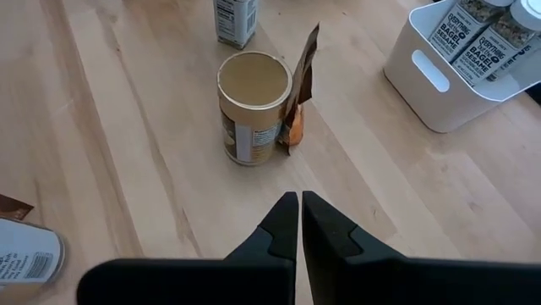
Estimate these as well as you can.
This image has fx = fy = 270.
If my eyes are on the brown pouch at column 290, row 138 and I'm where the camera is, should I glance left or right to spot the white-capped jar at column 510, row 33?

right

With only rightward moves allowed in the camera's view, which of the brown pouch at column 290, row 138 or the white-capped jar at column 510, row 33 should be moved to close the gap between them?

the brown pouch

